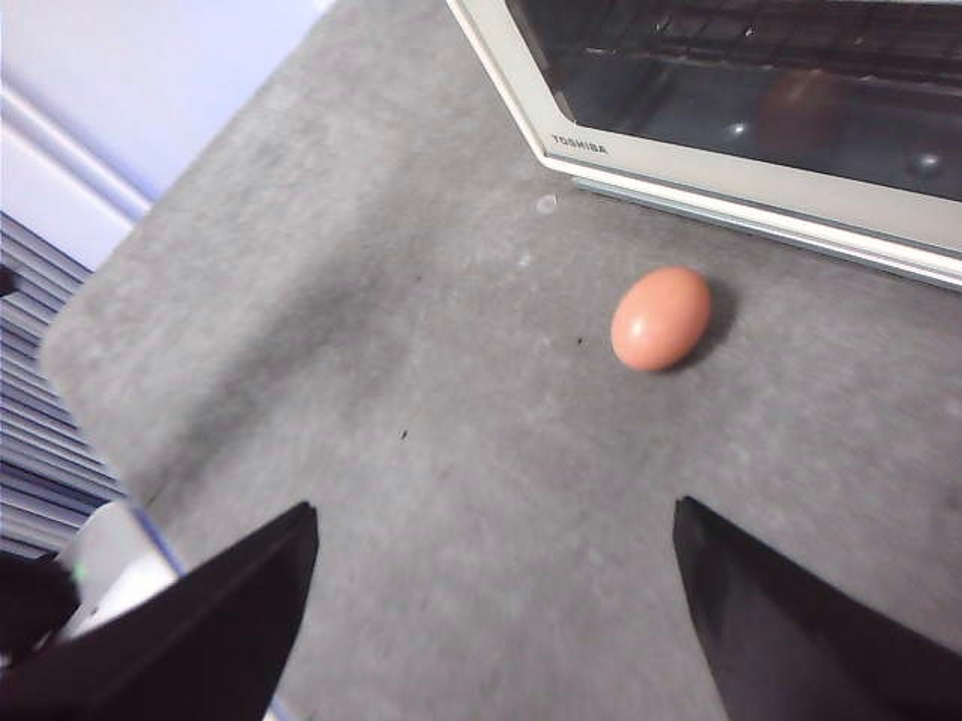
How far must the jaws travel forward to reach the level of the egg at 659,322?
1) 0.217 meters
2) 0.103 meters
1
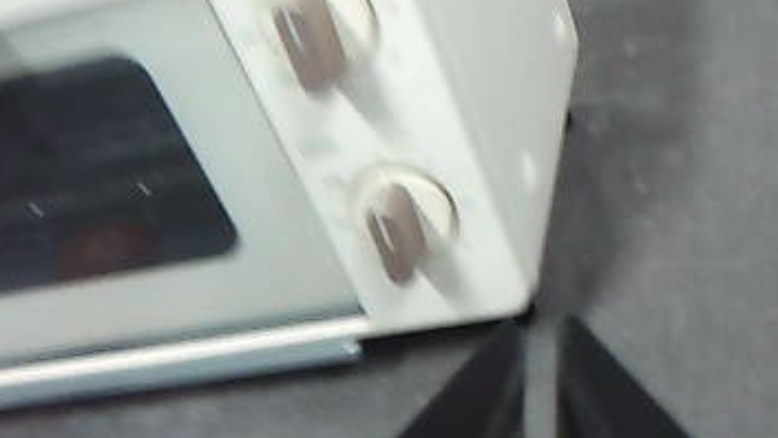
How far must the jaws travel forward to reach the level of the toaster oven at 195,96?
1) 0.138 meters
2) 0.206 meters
2
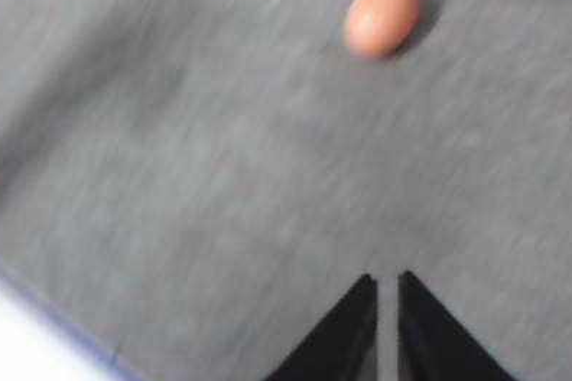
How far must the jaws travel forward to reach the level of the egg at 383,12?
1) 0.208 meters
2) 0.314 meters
2
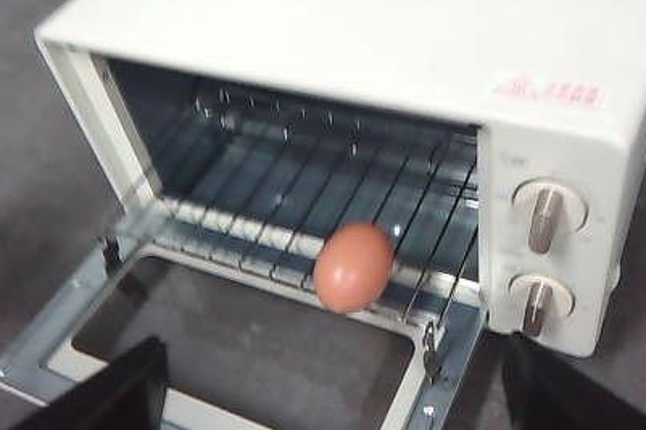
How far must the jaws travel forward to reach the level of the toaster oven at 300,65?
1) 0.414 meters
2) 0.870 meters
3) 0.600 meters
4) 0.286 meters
4
